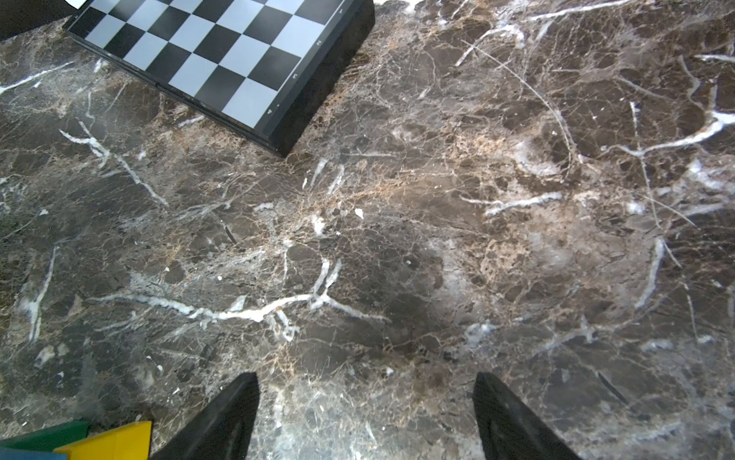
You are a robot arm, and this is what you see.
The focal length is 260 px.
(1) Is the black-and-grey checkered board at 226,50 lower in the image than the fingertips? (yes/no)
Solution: no
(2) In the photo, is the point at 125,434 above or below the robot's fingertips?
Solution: below
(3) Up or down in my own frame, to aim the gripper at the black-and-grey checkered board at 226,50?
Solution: up
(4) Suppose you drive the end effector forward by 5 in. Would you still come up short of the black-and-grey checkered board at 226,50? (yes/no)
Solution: yes
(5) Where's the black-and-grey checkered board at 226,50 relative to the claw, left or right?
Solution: left
